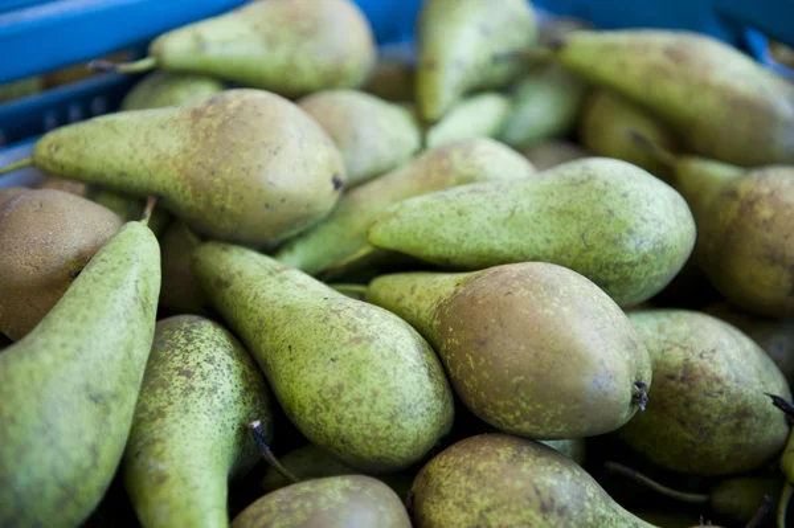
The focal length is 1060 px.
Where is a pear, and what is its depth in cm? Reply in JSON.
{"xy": [552, 226], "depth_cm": 36.5}
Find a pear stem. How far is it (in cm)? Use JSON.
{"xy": [657, 484], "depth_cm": 35.9}
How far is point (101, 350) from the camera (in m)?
0.305
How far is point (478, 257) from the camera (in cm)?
37.3
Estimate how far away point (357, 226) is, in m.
0.414
